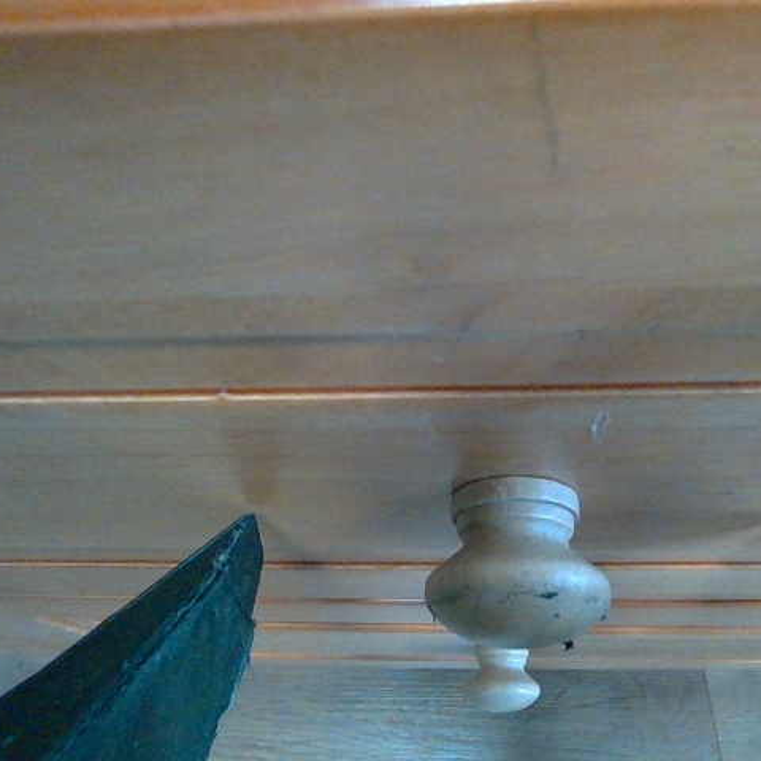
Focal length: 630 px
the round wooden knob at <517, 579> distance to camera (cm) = 7.6
